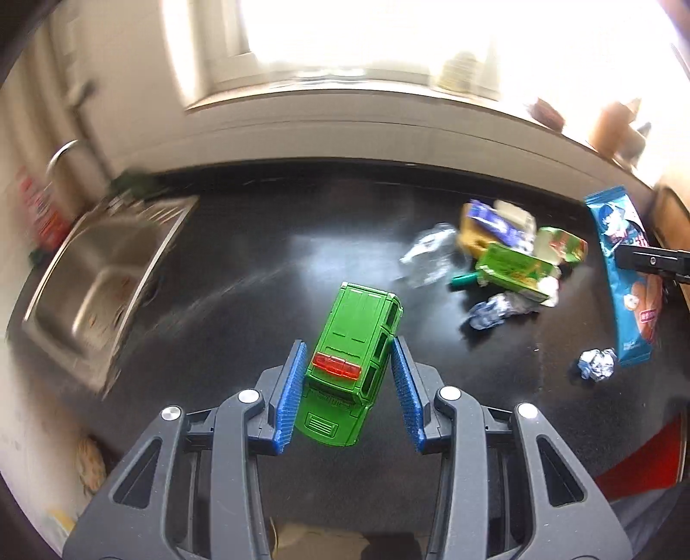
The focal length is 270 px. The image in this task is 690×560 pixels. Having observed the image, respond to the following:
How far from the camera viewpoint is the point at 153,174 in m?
0.486

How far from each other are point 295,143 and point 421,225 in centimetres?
27.1

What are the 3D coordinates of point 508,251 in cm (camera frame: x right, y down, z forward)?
(21.0, -3.8, 29.0)

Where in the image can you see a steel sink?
(99, 276)

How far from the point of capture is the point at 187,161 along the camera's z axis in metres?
0.466

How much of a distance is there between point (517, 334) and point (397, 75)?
46.5 cm

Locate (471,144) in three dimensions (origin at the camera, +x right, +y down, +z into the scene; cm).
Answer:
(22.6, -24.3, 38.7)

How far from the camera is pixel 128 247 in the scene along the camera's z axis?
406 mm

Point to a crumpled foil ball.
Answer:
(597, 364)

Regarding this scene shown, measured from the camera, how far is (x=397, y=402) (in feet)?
0.828

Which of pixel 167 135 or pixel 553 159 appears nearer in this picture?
pixel 553 159

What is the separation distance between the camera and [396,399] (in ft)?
0.838

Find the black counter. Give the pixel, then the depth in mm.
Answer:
[268,276], 354 mm

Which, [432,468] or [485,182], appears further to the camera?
[485,182]

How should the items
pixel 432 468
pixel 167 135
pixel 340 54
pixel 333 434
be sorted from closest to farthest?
pixel 333 434 → pixel 432 468 → pixel 340 54 → pixel 167 135

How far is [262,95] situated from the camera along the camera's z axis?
35.3 cm

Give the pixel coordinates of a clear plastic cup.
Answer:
[425,259]

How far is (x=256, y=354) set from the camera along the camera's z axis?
0.288m

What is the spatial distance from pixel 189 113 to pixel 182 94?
0.047 meters

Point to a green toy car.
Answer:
[352,362]

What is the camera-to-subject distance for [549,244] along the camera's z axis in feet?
0.938

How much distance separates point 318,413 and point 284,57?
0.500 metres
